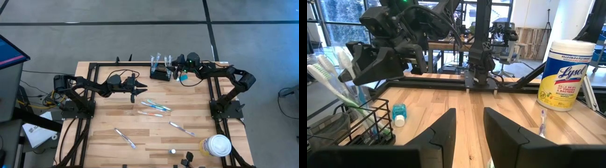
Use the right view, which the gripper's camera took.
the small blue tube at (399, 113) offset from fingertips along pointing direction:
10.1 in.
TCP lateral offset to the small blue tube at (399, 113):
6.6 in left.
